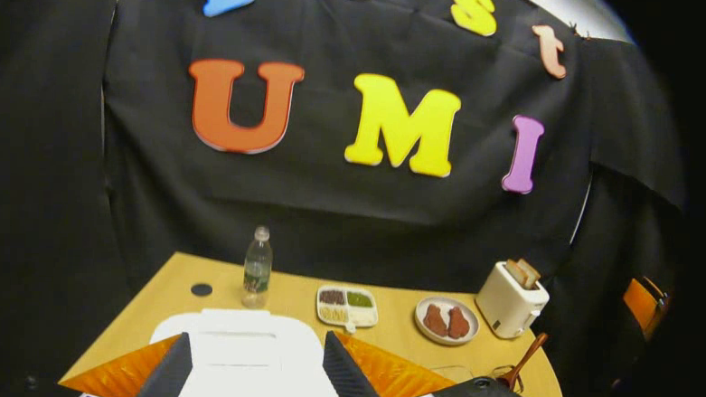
<question>Which is closest to the camera between the divided tray at <346, 305> and the spot at <403, 392>?
A) the divided tray at <346, 305>
B) the spot at <403, 392></question>
<answer>B) the spot at <403, 392></answer>
<question>the camera and the spot at <499, 283> less than 50 cm apart?
A) No
B) Yes</question>
<answer>A) No</answer>
<question>Along the viewing direction, how far away is the spot at <88, 214>?
A) 125.8 cm
B) 56.2 cm
C) 84.1 cm
D) 37.5 cm</question>
<answer>B) 56.2 cm</answer>
<question>If I drew a straight line from the divided tray at <346, 305> to the spot at <403, 392>, how long would it be?
A) 14.7 cm
B) 7.3 cm
C) 60.1 cm
D) 29.7 cm</question>
<answer>C) 60.1 cm</answer>
<question>Find the depth of the spot at <90, 112>.
A) 26.1 cm
B) 13.3 cm
C) 51.1 cm
D) 100.1 cm</question>
<answer>C) 51.1 cm</answer>
<question>Could you work out the distance between the spot at <248, 154> and the spot at <90, 112>?
A) 89.1 cm
B) 48.9 cm</question>
<answer>B) 48.9 cm</answer>
